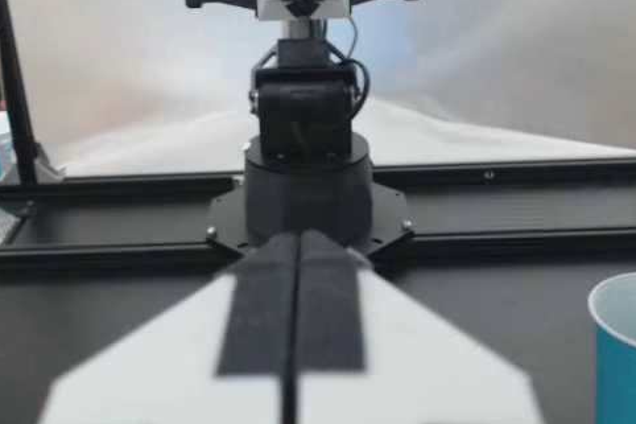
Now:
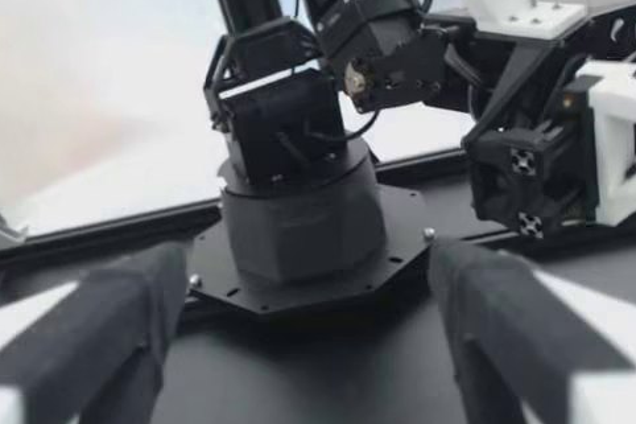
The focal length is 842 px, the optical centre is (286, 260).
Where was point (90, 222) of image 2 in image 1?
[120, 173]
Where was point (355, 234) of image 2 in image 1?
[348, 215]
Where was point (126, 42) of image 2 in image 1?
[179, 27]
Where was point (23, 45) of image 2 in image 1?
[93, 14]
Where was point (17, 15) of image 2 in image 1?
out of view
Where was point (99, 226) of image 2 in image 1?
[128, 178]
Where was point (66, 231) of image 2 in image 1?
[99, 177]
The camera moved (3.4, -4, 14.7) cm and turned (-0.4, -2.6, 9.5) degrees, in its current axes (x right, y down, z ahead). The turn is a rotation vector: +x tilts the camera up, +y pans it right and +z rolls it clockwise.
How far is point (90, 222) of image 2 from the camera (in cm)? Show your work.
Same point in image 1: (120, 173)
Lens distortion: small
With the camera's turn undone = (120, 173) rotated by (0.4, 2.6, -9.5) degrees = (147, 193)
Disparity in x = 147 − 90 = 57 px
Pixels from centre = 147 − 286 = -139 px
Depth = (focal length × move right − pixels from centre × move ahead) ÷ disparity = (842 × 3.4 − (-139) × 14.7) ÷ 57 = (2862.8 − (-2043.3)) ÷ 57 = 4906.1 ÷ 57 = 86.1 cm
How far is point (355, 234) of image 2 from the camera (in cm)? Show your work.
Same point in image 1: (348, 215)
Lens distortion: small
With the camera's turn undone = (348, 215) rotated by (0.4, 2.6, -9.5) degrees = (378, 196)
Disparity in y = 196 − 234 = -38 px
Pixels from centre = 196 − 260 = -64 px
Depth = (focal length × move down − pixels from centre × move ahead) ÷ disparity = (842 × (-4) − (-64) × 14.7) ÷ (-38) = (-3368 − (-940.8)) ÷ (-38) = -2427.2 ÷ (-38) = 63.9 cm
